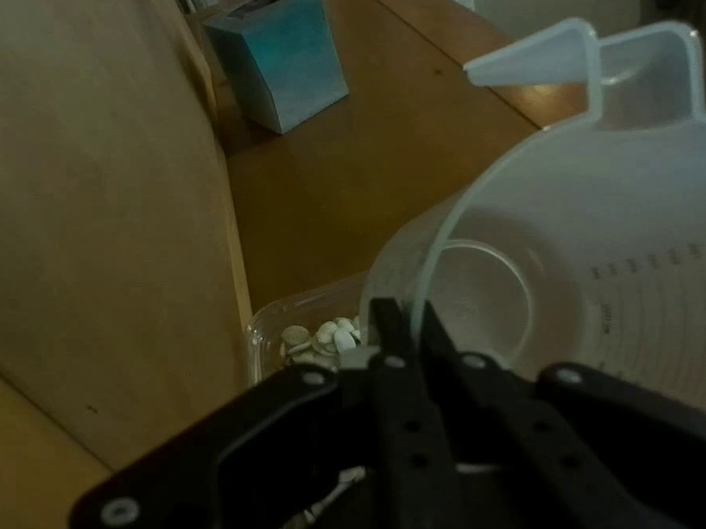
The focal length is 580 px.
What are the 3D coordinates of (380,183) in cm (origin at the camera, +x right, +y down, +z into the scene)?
(2.6, -8.2, 58.7)

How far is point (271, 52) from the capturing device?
2.250 ft

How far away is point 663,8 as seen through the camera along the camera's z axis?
224.3 cm

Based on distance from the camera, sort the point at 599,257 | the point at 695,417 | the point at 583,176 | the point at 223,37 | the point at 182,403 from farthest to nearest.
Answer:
1. the point at 223,37
2. the point at 182,403
3. the point at 599,257
4. the point at 583,176
5. the point at 695,417

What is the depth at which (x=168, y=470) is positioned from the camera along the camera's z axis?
0.299 feet

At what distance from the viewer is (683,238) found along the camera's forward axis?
0.202m

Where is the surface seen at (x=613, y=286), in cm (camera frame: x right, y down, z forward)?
(9.5, 0.8, 22.4)

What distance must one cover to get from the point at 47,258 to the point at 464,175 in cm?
43.3

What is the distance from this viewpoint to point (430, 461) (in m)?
0.090

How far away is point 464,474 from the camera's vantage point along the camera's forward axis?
0.319 ft

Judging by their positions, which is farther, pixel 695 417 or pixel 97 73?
pixel 97 73

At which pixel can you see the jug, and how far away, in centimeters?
(673,239), 20.4 centimeters

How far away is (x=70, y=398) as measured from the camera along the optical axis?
16.5 cm

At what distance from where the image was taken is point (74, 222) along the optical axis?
21.6 cm

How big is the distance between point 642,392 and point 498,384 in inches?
1.04

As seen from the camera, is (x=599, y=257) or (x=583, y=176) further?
(x=599, y=257)

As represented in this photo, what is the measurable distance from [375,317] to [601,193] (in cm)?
9.7
